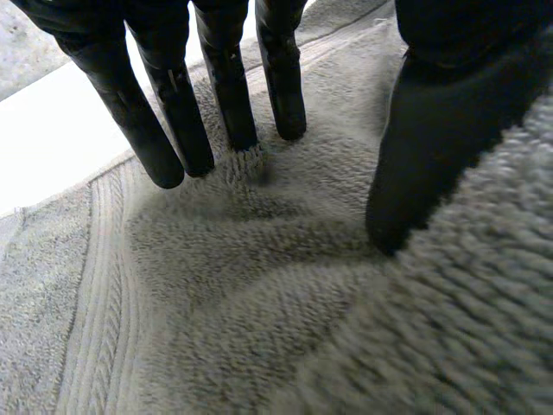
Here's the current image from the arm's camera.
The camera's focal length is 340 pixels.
lens-to-pixel (6, 104) distance - 49.8cm
real distance pixel (16, 81) to pixel (12, 114) - 16.9cm
pixel (16, 81) z-depth - 55.8cm
